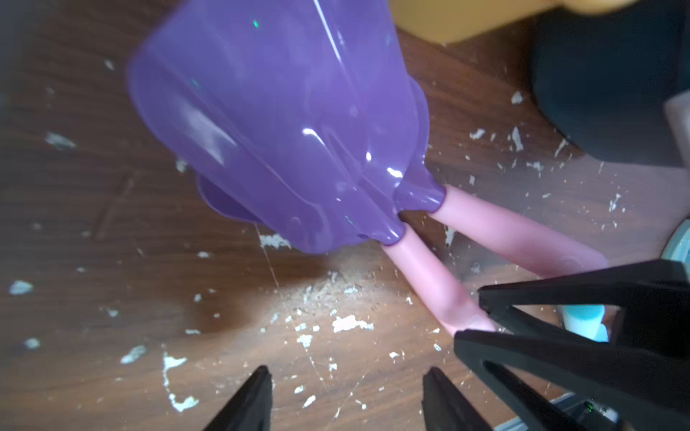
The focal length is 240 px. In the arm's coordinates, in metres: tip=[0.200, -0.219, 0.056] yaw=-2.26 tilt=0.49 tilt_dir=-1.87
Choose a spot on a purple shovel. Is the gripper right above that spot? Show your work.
Purple shovel: pixel (274, 88)
Where the gripper would land: (312, 305)
Error right in the picture ≈ -0.015 m
Error up in the picture ≈ 0.092 m
Picture right, in the arm's axes = (cos(yaw), sin(yaw)) = (cos(-2.26), sin(-2.26)) = (-0.636, -0.772)
Picture up, in the arm's axes = (-sin(yaw), cos(yaw)) = (0.772, -0.636)
Move = error right × picture right + error up × picture up = -0.015 × (-0.636, -0.772) + 0.092 × (0.772, -0.636) = (0.081, -0.047) m
Goal = tip + move = (0.200, -0.219) + (0.081, -0.047) = (0.281, -0.266) m
Distance to move = √(0.081² + (-0.047)²) = 0.094 m
Lined up (within 0.02 m)? 0.094 ≥ 0.02, so no
